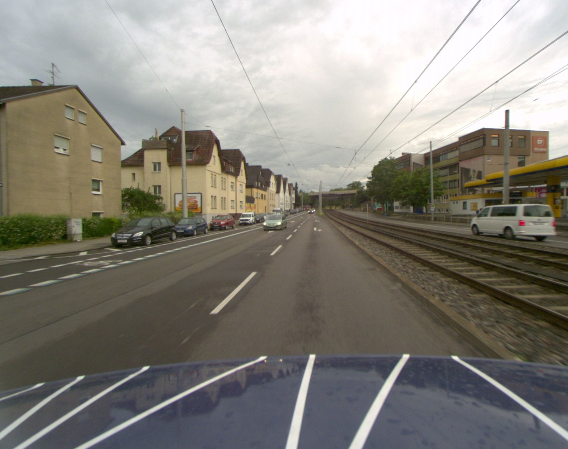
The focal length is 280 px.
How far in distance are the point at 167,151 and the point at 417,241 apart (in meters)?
35.3

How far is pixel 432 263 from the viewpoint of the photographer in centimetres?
878

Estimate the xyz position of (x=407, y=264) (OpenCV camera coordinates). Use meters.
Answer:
(4.06, 1.30, 8.71)

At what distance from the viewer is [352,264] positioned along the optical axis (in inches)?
339

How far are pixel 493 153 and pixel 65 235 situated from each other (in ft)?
200

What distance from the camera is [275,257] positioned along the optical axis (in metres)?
10.7

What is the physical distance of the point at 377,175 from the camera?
67.5m

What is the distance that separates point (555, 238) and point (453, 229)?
41.3 ft

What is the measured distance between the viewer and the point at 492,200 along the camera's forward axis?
36929 mm

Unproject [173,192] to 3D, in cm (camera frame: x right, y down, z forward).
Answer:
(-1493, -444, 3993)

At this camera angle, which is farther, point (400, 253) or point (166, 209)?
point (166, 209)

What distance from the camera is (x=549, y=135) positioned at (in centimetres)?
4757

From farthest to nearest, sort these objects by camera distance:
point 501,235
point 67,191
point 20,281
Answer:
point 67,191
point 501,235
point 20,281

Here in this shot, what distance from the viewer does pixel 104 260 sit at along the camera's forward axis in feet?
38.9

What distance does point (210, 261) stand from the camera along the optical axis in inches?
415

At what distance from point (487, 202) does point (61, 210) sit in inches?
1893

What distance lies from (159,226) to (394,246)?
13523 millimetres

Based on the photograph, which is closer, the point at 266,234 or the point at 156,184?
the point at 266,234

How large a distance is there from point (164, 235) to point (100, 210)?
10.8 meters

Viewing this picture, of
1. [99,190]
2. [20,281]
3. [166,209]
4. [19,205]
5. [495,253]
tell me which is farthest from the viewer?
[166,209]

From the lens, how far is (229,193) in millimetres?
48017

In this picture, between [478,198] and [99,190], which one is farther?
[478,198]

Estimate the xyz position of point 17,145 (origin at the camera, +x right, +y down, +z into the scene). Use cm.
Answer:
(-1602, -483, 1864)
